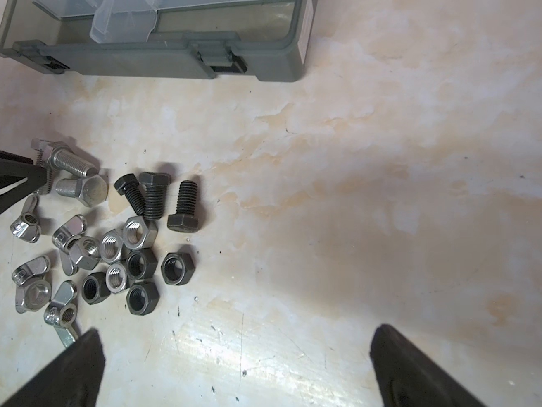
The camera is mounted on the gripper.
Would rotating the camera to the left push the silver nut at column 139, row 232 further from the centre of view?
=> no
Moving the black screw at column 126, row 184 away from the photo's centre by pushing: which side is the pusher on, left or right?
=> right
Which side of the image centre has room free of the silver nut at column 139, row 232, left or right?
=> right
